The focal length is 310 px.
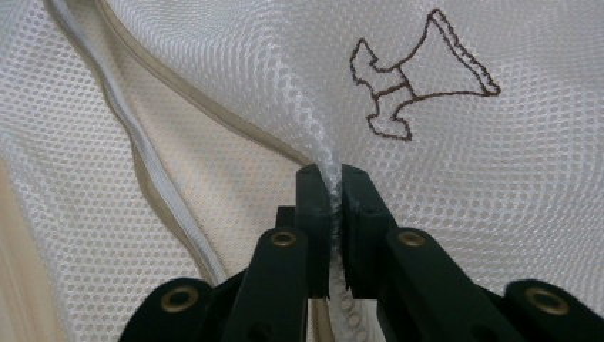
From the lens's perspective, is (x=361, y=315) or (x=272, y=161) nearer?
(x=361, y=315)

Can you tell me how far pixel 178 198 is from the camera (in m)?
0.143

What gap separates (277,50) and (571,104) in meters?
0.151

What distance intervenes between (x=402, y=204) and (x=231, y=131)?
0.086 meters

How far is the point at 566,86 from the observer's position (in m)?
0.162

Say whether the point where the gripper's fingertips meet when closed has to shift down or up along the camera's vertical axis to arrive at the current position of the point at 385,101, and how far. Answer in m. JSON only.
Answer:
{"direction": "up", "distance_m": 0.044}

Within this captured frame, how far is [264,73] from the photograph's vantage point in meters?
0.109

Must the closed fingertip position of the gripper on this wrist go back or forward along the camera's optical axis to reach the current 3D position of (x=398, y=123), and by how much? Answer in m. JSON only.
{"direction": "forward", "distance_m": 0.050}

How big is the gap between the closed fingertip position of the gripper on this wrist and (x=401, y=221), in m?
0.035

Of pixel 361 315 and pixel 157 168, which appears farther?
pixel 157 168

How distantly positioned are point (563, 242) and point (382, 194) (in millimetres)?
77

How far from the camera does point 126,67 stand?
0.558 feet

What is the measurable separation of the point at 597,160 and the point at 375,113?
97 mm

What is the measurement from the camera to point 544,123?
152 millimetres

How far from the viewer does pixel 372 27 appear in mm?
173

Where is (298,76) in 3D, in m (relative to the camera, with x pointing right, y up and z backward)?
(-0.001, 0.033, -0.107)

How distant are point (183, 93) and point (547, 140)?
0.590 ft

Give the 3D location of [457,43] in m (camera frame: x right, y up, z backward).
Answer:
(0.092, 0.074, -0.180)

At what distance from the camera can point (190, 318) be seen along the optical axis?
0.171 ft

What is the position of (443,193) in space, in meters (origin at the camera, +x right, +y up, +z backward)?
(0.060, -0.009, -0.129)

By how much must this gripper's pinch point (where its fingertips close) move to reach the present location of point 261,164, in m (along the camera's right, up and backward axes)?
(-0.027, 0.009, -0.030)

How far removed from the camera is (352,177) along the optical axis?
9.6cm

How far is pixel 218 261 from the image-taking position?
0.126m

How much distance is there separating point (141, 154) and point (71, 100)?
5.3 cm

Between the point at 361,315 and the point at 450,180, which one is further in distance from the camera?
the point at 450,180
